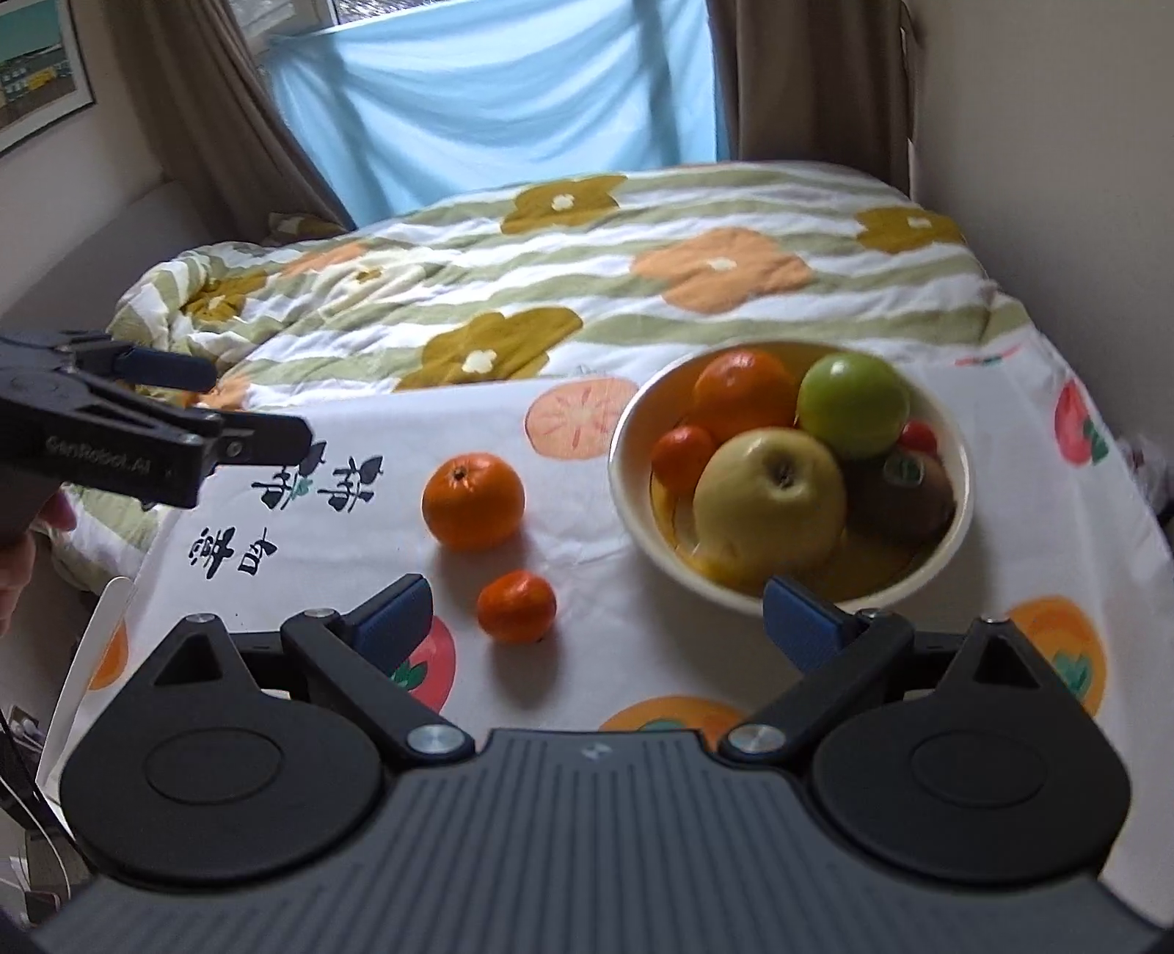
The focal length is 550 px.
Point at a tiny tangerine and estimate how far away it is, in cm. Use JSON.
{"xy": [475, 498], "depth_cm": 28.2}
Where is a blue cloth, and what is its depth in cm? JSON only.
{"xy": [430, 104], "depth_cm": 132.8}
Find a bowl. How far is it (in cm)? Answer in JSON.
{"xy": [890, 571], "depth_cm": 24.0}
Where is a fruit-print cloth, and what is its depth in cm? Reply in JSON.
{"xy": [687, 654], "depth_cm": 24.3}
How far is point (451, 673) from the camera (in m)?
0.255
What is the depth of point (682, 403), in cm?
33.9
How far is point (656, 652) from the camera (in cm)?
24.7
